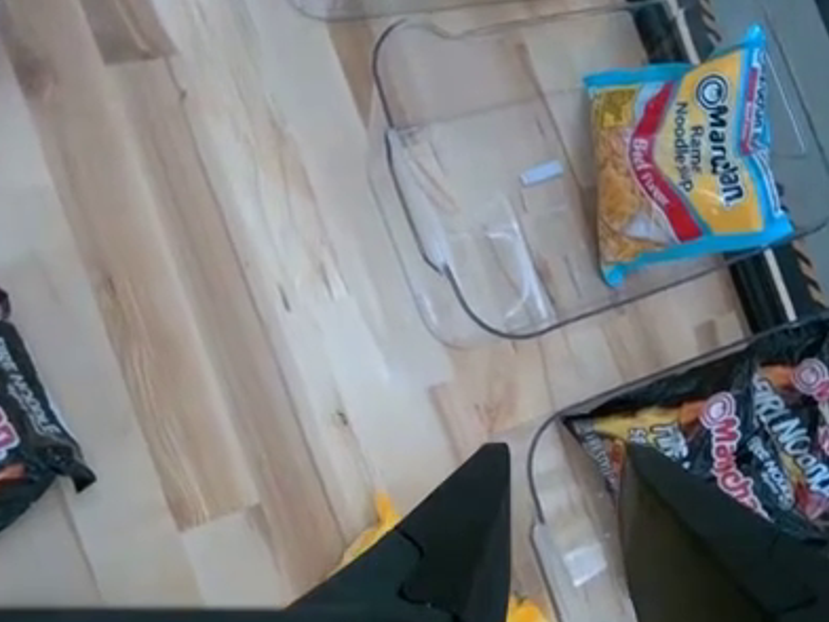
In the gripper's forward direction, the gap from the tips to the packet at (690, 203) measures 334mm.
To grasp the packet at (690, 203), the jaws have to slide right.
